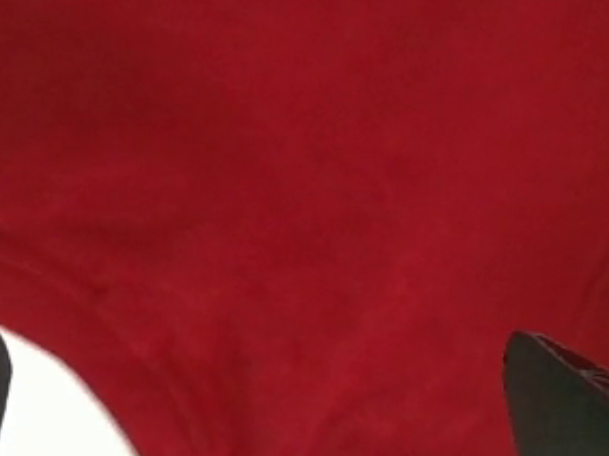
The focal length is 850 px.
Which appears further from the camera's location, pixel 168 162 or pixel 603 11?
pixel 603 11

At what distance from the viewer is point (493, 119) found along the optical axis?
0.287 m

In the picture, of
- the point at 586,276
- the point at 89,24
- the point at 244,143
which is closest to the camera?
the point at 89,24

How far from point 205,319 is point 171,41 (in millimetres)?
88

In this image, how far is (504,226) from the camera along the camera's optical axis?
0.310 meters

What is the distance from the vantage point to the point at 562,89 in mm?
298

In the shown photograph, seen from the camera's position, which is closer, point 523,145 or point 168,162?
point 168,162

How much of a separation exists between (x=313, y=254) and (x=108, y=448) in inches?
3.53

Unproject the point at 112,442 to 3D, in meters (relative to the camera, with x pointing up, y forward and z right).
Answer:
(-0.068, 0.262, -0.062)

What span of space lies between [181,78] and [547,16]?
129mm

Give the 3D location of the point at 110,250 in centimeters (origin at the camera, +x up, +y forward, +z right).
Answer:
(-0.7, 23.2, -5.5)

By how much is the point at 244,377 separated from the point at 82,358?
5.7 cm

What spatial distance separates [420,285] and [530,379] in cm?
16.4

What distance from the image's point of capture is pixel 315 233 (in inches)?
10.52

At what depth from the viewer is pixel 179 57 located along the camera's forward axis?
0.219 m

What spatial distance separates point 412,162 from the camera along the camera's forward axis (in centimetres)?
27.6

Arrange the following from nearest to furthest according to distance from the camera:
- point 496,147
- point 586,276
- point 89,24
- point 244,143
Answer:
point 89,24 < point 244,143 < point 496,147 < point 586,276

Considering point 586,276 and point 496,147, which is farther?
point 586,276

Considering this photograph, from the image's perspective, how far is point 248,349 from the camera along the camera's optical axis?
0.893ft

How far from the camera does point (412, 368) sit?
1.032 feet

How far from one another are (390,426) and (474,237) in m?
0.079

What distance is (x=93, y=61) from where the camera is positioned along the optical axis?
0.208 meters

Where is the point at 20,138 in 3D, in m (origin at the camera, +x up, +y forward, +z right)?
(0.022, 0.206, -0.072)
